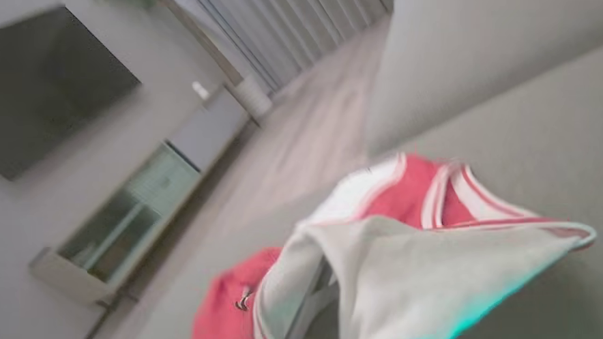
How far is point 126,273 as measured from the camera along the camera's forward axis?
2.011m

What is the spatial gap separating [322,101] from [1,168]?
1906mm

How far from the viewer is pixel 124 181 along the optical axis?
217.9 centimetres

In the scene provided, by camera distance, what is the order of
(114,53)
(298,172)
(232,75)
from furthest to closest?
1. (232,75)
2. (114,53)
3. (298,172)

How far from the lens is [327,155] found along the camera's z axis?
1664 millimetres

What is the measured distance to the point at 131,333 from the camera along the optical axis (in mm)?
1630

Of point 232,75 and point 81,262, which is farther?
point 232,75

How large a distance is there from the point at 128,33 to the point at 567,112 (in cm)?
338.5

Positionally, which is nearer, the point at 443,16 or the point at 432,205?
the point at 432,205

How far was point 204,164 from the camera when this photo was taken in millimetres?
2668

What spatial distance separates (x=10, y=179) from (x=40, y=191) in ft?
0.537

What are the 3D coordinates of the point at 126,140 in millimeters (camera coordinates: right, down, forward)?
(-1253, -199, 2666)

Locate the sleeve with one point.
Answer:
(404, 269)

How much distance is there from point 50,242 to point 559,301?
8.122 ft

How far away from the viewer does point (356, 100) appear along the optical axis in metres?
2.003

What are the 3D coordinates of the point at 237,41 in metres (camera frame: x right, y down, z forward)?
(-0.682, -1.398, 4.050)

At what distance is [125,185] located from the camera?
217.6 cm

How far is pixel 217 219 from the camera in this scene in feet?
6.936
